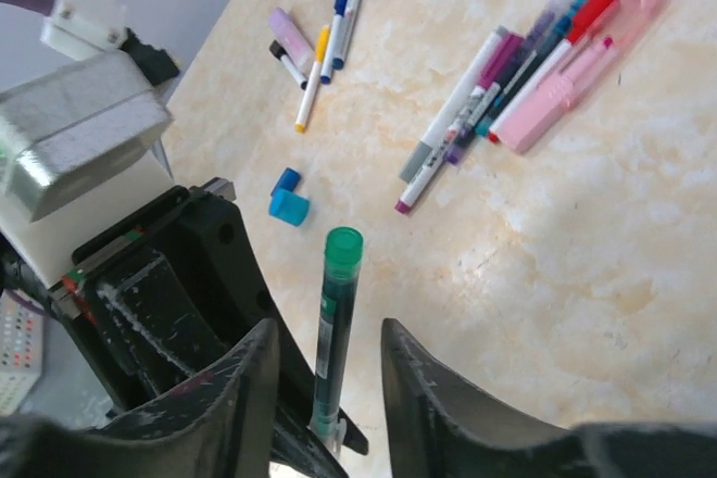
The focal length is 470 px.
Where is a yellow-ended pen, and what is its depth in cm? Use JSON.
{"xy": [325, 29], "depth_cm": 46.4}
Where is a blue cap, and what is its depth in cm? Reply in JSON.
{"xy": [290, 206], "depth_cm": 41.2}
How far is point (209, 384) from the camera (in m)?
0.091
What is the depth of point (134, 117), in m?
0.127
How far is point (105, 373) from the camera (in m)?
0.181
